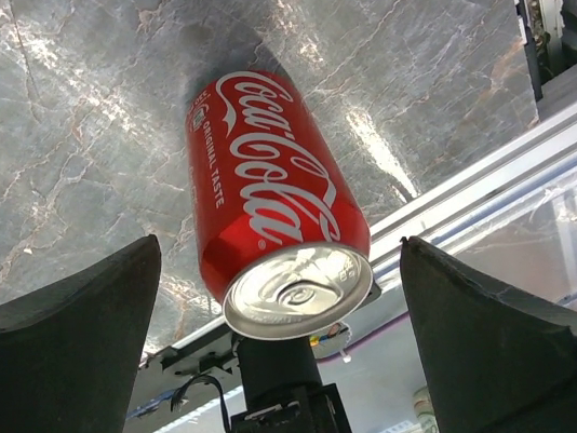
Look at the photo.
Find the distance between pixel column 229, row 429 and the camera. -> 30.8 cm
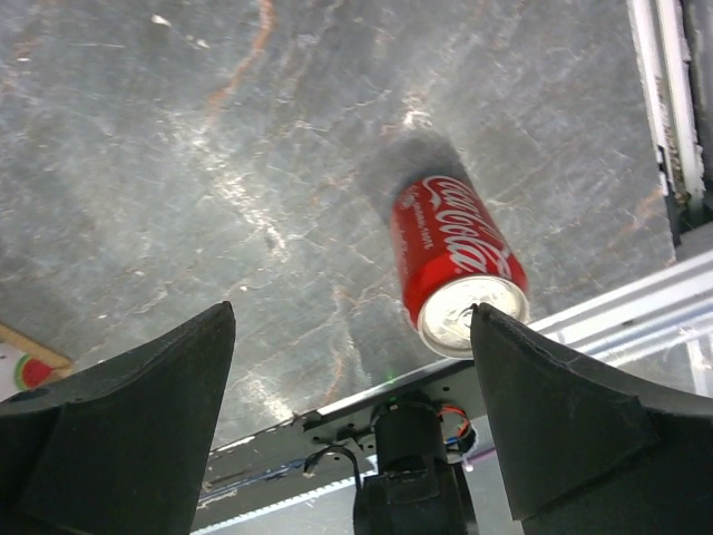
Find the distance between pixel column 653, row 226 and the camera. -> 32.0 cm
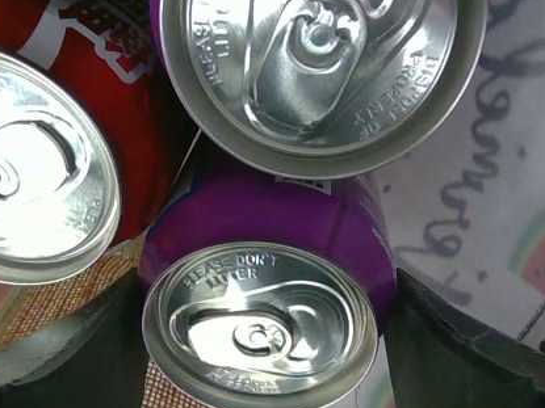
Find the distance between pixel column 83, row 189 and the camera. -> 10.1 cm
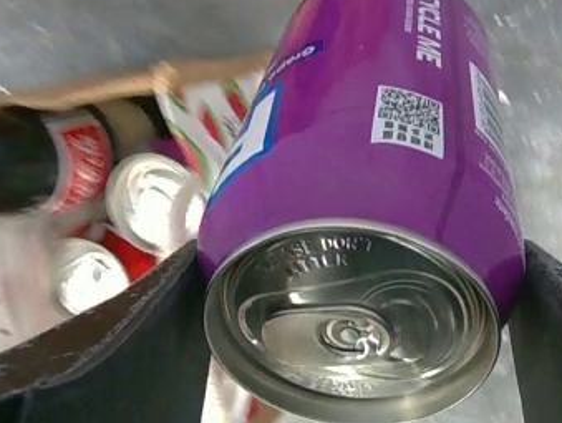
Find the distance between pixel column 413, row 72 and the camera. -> 13.5 cm
